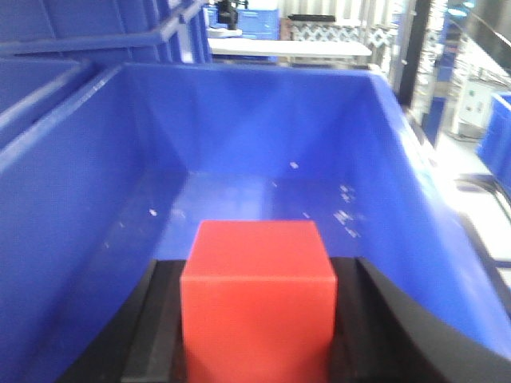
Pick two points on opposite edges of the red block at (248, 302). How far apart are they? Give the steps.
Real size: about 3.1 cm
Endpoints: (181, 302), (334, 302)
Size in the image = 334 - 181 = 153 px
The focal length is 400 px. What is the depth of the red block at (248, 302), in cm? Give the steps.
Depth = focal length * real size / size in the image = 400 * 3.1 / 153 = 8.1 cm
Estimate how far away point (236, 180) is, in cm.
58.5
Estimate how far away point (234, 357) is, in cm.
8.0
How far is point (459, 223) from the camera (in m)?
0.265
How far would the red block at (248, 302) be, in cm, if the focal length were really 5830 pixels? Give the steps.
Depth = focal length * real size / size in the image = 5830 * 3.1 / 153 = 118.1 cm
